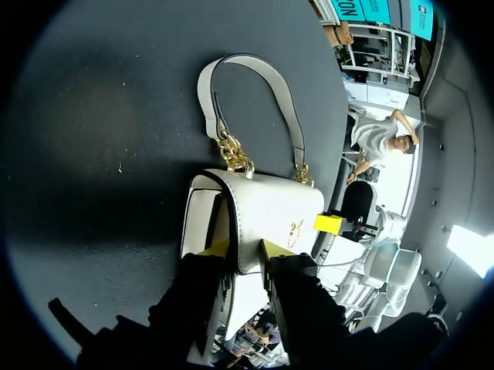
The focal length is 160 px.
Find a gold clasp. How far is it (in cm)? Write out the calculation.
Location: (232, 153)
Edges: (225, 161), (242, 150)
Size in pixels = √((242 - 225)² + (161 - 150)²) = 20 px
True size ≈ 1.5 cm
Distance = focal length × true size / size in pixels = 160 × 1.5 / 20 = 12.0 cm
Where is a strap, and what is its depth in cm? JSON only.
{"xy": [208, 98], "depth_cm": 9.4}
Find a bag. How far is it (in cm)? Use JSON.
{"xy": [242, 208], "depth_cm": 9.8}
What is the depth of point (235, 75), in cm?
11.3
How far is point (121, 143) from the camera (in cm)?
6.9
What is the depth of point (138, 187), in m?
0.084
